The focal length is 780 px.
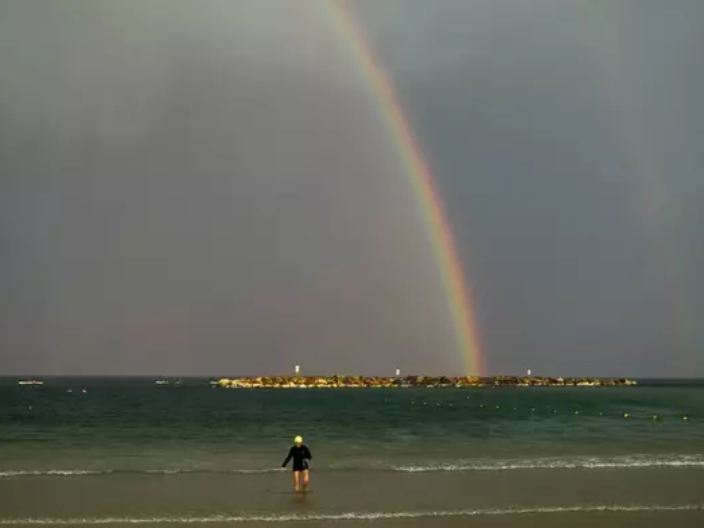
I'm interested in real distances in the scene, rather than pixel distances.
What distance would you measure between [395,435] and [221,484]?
80.1 feet

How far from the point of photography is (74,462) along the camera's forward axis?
99.7 ft

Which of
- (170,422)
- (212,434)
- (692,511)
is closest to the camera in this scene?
(692,511)

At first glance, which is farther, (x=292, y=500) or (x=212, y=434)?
(x=212, y=434)

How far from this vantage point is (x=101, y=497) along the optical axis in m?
21.7

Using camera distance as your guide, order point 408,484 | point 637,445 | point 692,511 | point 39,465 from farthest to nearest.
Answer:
1. point 637,445
2. point 39,465
3. point 408,484
4. point 692,511

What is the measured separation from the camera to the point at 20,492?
22.7 m

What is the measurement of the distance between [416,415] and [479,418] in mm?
7561

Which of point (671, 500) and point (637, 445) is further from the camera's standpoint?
point (637, 445)

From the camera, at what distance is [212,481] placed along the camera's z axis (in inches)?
985

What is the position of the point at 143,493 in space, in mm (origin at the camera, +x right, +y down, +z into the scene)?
(-6049, 6658, 22500)

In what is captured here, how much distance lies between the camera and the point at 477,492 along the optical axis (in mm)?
22907

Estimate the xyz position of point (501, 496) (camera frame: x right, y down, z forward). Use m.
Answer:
(4.19, 6.52, 22.18)

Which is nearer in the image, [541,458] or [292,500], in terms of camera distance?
[292,500]

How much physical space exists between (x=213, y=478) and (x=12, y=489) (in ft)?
20.2

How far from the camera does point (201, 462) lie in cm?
3054

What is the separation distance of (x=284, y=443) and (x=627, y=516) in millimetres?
24083

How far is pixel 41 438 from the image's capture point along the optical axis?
4511 centimetres

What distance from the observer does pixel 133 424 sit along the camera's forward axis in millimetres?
59023

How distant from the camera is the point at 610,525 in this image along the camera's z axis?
59.3ft

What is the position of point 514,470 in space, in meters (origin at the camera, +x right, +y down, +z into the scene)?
(5.77, 7.33, 28.04)

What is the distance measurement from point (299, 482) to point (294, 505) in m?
3.03

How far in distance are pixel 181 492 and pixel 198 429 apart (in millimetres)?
32717
